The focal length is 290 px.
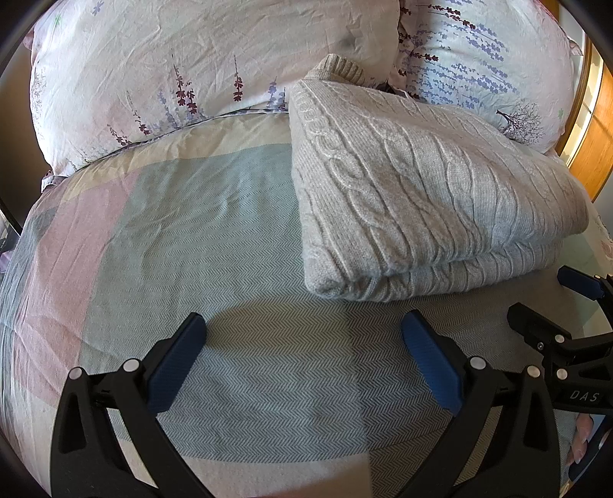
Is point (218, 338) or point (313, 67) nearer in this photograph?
point (218, 338)

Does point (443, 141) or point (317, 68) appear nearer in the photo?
point (443, 141)

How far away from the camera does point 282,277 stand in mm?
145

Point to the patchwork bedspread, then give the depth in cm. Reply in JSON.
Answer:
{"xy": [191, 229], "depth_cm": 16.3}

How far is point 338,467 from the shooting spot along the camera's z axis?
0.090 meters

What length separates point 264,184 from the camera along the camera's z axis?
18.4cm

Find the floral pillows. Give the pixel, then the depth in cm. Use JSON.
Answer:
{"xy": [191, 57], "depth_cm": 17.3}

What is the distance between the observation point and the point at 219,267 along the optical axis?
0.486 feet

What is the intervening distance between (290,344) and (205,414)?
0.183ft

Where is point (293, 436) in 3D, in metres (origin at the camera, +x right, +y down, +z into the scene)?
(-0.009, 0.077, 0.098)

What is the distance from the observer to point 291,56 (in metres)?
0.193

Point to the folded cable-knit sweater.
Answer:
(428, 199)

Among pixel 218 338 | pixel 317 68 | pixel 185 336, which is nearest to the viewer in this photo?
pixel 185 336

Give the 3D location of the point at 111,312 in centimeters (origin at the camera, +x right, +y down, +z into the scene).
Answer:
(-12.8, 3.0, 12.7)

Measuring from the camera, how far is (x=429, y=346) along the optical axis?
3.30 inches

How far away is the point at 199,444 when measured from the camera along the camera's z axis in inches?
3.62

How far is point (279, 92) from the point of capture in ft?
0.726

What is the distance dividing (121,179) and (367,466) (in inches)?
12.21

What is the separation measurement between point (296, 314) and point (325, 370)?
0.033 m

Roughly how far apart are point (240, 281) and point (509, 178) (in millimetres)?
163
